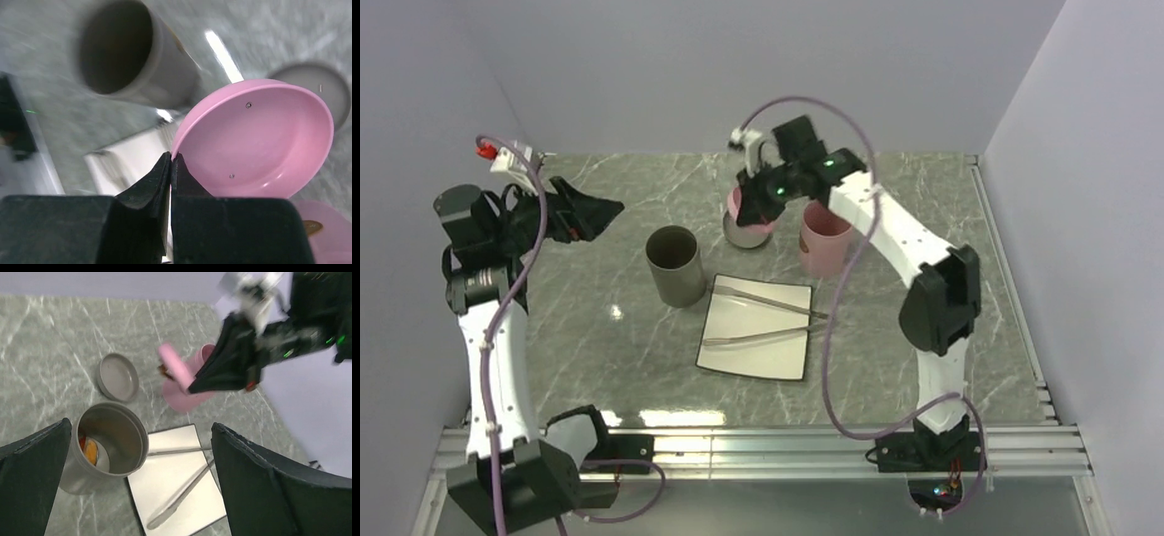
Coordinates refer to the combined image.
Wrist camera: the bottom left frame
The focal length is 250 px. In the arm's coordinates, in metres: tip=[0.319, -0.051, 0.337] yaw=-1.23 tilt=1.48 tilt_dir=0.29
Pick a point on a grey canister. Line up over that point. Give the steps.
Grey canister: pixel (126, 434)
Going straight down, the gripper lands at: (49, 507)
Offset right in the image ≈ 0.077 m
Offset up in the image ≈ 0.101 m
Image right, in the arm's axes = (cos(yaw), sin(yaw)) = (cos(-1.23), sin(-1.23)) = (0.334, -0.942)
Image up, in the arm's axes = (-sin(yaw), cos(yaw)) = (0.942, 0.334)
Move = offset right × image right + offset up × image up = 0.077 × (0.334, -0.942) + 0.101 × (0.942, 0.334) = (0.121, -0.039) m
Target = tip + move = (0.319, -0.051) + (0.121, -0.039) = (0.440, -0.090) m
Length of the move = √(0.121² + (-0.039)²) = 0.127 m
Lined up already (within 0.02 m)? 0.127 ≥ 0.02, so no
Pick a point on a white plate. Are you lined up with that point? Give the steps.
White plate: pixel (157, 478)
Going straight down, the gripper lands at: (49, 507)
Offset right in the image ≈ 0.192 m
Offset up in the image ≈ 0.072 m
Image right, in the arm's axes = (cos(yaw), sin(yaw)) = (cos(-1.23), sin(-1.23)) = (0.334, -0.942)
Image up, in the arm's axes = (-sin(yaw), cos(yaw)) = (0.942, 0.334)
Move = offset right × image right + offset up × image up = 0.192 × (0.334, -0.942) + 0.072 × (0.942, 0.334) = (0.132, -0.157) m
Target = tip + move = (0.319, -0.051) + (0.132, -0.157) = (0.451, -0.208) m
Length of the move = √(0.132² + (-0.157)²) = 0.205 m
Lined up (within 0.02 m)? 0.205 ≥ 0.02, so no
